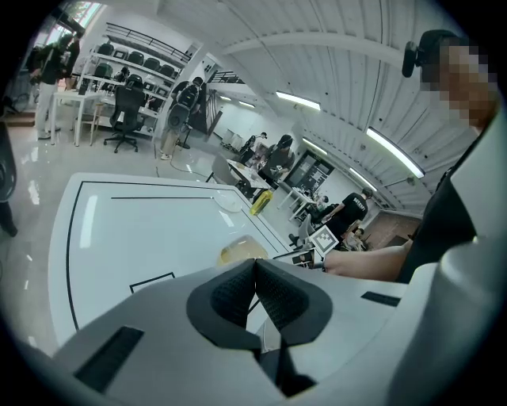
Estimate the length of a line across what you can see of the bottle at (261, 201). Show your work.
Physical size ≈ 15.9 cm
Endpoints: (251, 214), (270, 191)
Size in pixels = √((270 − 251)² + (214 − 191)²) = 30 px
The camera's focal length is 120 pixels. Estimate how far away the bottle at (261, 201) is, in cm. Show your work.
Distance from the camera = focal length × physical size ÷ size in pixels = 120 × 15.9 ÷ 30 = 63.6 cm
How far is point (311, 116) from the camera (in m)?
3.12
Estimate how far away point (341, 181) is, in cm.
442.3
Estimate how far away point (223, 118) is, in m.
4.87
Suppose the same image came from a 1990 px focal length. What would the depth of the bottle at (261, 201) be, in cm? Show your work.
Distance from the camera = focal length × physical size ÷ size in pixels = 1990 × 15.9 ÷ 30 = 1054.7 cm
